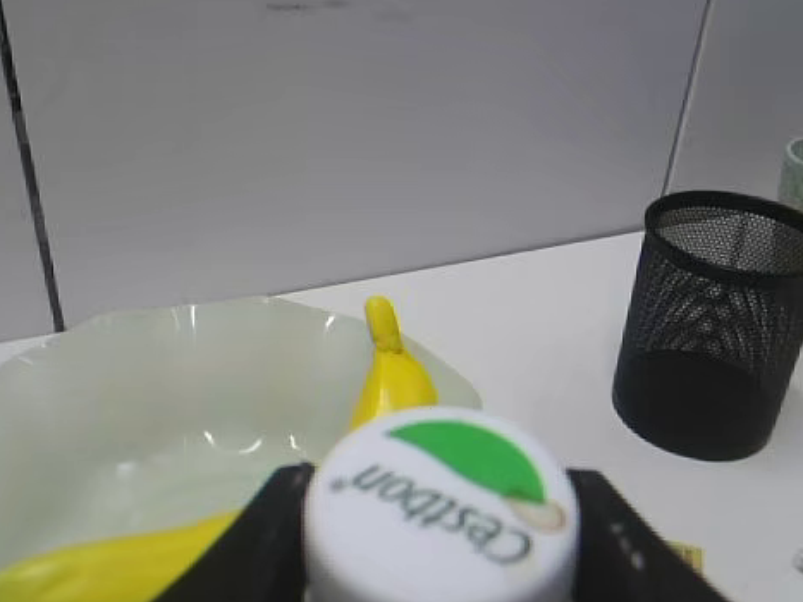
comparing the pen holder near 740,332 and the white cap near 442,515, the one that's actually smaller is the white cap.
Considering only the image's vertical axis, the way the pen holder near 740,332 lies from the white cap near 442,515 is up.
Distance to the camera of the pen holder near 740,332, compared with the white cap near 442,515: farther.
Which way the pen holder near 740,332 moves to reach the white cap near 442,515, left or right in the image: left.
